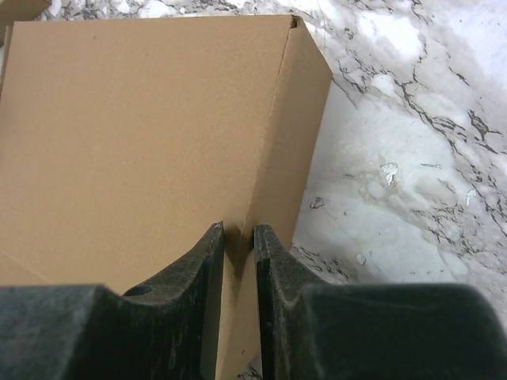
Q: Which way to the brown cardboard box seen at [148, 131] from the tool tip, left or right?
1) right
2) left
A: 2)
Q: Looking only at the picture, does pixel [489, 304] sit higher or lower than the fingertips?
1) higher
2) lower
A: 2)
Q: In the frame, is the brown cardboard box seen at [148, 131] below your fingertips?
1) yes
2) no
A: 2)
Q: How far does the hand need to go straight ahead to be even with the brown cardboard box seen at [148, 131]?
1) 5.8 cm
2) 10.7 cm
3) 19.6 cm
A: 1)
